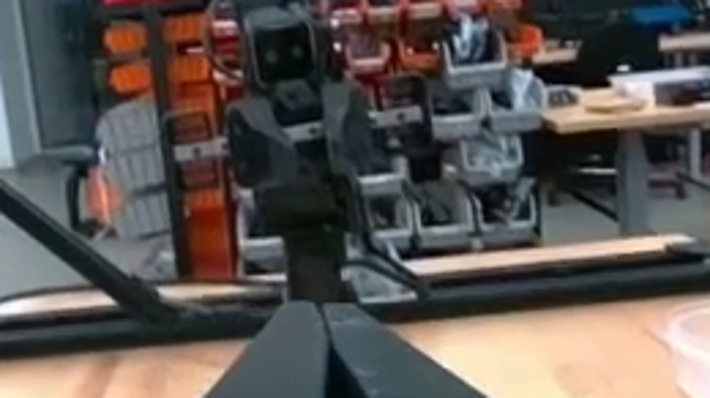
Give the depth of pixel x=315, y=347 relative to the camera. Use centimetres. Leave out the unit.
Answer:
9.0
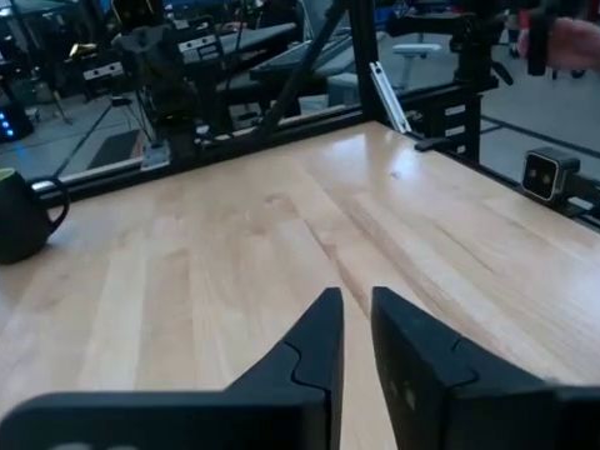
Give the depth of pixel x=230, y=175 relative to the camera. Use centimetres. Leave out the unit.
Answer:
66.3
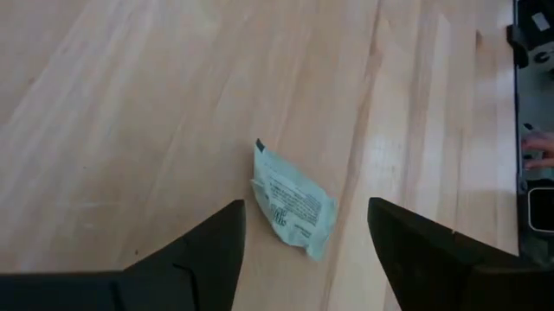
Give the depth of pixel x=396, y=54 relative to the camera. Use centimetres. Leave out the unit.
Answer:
21.7
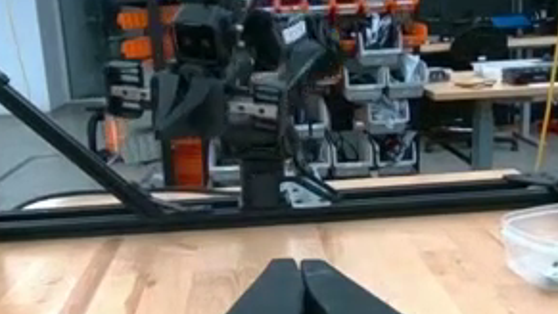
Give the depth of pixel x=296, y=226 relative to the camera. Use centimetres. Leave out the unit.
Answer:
75.1
